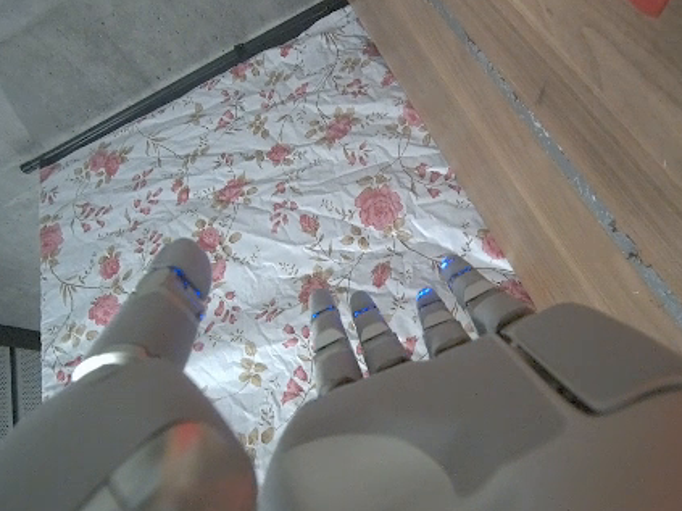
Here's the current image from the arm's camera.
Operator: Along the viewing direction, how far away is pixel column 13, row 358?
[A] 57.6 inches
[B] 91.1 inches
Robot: A
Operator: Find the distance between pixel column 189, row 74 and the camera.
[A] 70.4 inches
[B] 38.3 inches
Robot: B
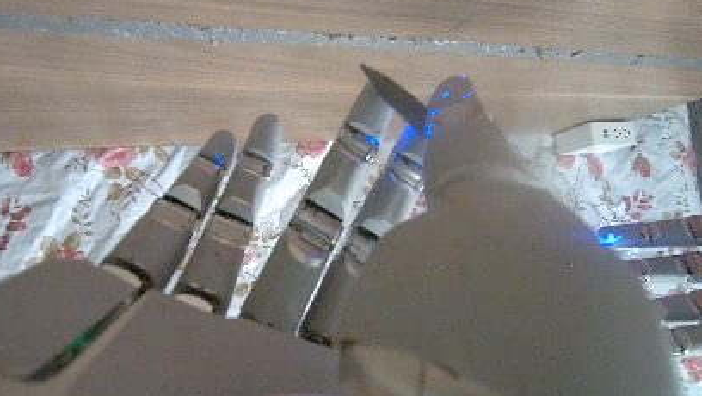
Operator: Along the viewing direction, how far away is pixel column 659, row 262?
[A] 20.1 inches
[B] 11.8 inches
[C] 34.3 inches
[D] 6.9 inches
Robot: B
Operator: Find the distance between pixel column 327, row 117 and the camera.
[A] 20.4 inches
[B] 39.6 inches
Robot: A
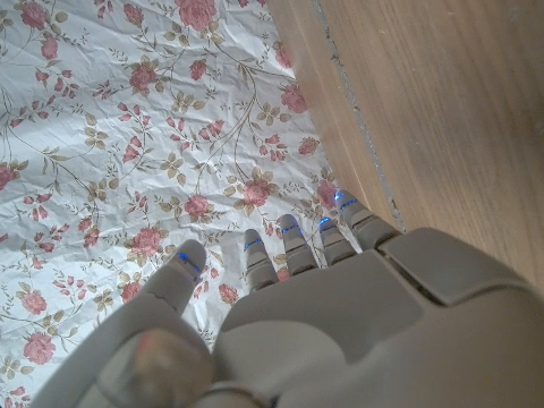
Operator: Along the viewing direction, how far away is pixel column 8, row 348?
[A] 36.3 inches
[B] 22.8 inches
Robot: B
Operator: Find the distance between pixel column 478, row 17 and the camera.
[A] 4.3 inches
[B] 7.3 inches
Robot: A
